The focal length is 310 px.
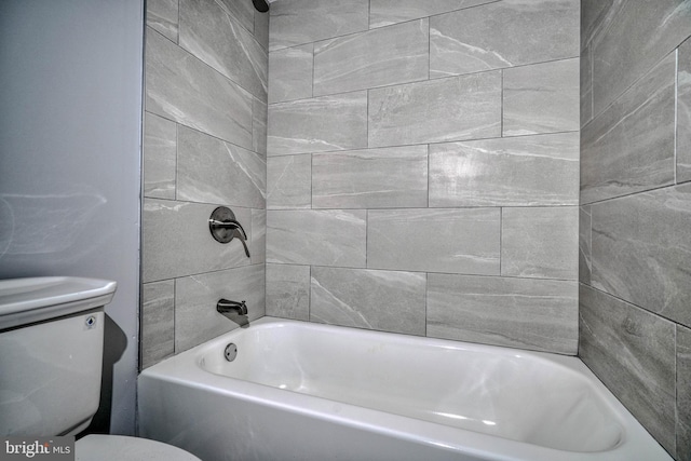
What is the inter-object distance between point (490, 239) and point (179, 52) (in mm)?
1560

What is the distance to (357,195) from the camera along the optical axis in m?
1.65

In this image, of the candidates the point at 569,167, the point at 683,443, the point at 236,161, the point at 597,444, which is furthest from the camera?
the point at 236,161

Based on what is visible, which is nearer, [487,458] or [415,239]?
[487,458]

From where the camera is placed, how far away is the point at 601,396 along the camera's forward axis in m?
1.01

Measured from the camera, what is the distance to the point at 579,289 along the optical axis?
1.31 metres

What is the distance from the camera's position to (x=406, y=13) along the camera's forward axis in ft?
5.12

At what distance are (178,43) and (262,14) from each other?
753mm

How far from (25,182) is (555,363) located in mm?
1886

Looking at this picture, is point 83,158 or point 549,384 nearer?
point 83,158

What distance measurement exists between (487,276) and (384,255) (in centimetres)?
49

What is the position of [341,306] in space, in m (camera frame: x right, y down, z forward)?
(-0.02, 0.41, 1.69)

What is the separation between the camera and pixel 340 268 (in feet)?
5.56

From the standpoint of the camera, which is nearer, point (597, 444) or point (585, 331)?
point (597, 444)

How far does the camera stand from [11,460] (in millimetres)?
711

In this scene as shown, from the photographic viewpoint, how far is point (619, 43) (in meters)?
0.99

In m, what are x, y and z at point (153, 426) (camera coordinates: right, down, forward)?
(-0.68, 0.70, 1.12)

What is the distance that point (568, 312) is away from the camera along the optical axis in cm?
133

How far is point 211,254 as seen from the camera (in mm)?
1467

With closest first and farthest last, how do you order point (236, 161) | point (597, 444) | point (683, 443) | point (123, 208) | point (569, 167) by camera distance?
point (683, 443), point (597, 444), point (123, 208), point (569, 167), point (236, 161)

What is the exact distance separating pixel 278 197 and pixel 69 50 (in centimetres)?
104

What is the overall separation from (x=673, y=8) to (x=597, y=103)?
439mm

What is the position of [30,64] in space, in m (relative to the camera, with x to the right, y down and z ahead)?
(-0.88, -0.46, 0.87)
